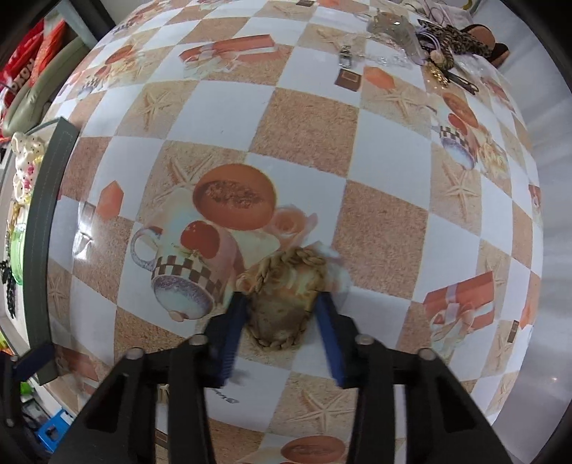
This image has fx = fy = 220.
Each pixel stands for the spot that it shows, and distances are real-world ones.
The spot at pixel (x=350, y=137) and the spot at pixel (x=272, y=300) are 12 cm apart.
The spot at pixel (x=251, y=357) appears at a camera distance of 12 cm.
The distance separating the spot at pixel (x=437, y=144) and the spot at pixel (x=439, y=187) is roughly 4 cm.
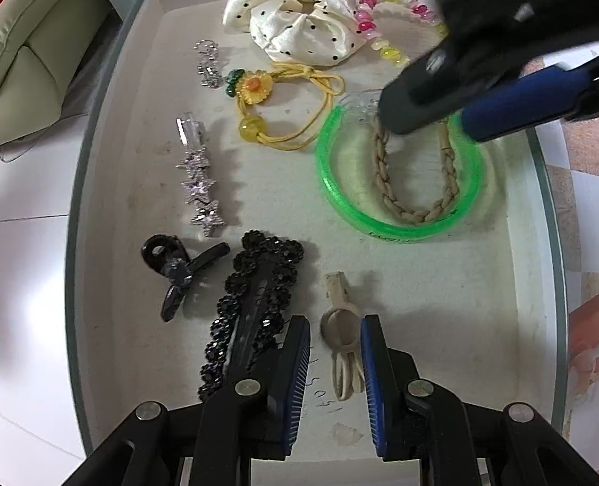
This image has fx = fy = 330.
The spot at pixel (x=579, y=352) and the spot at pixel (x=118, y=25) are 148 cm apart.
The spot at pixel (x=265, y=469) appears at a camera distance of 12 cm.
The distance separating the spot at pixel (x=526, y=257) and the spot at pixel (x=115, y=353) is roughly 20 cm.
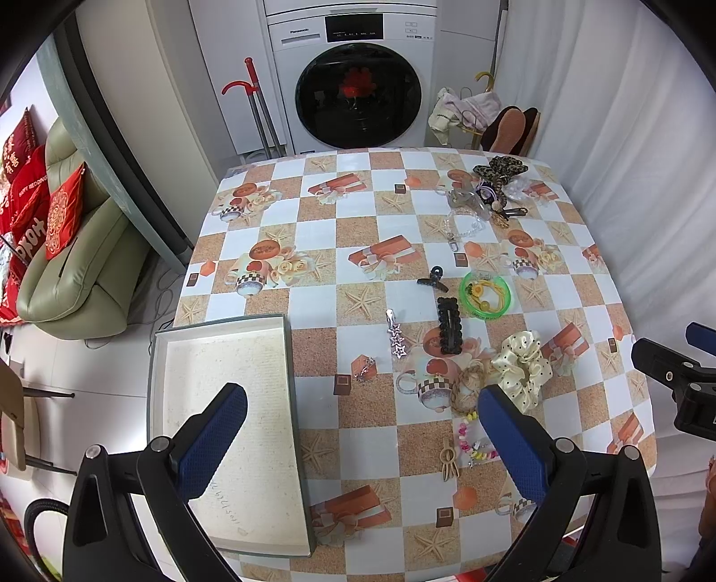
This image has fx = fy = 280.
The spot at pixel (x=124, y=273) and the spot at pixel (x=213, y=194) are 49 cm apart.
The spot at pixel (x=213, y=194) appears at a camera distance of 88 cm.
The distance separating the spot at pixel (x=241, y=197) and the spot at pixel (x=545, y=259) is roughly 57 cm.
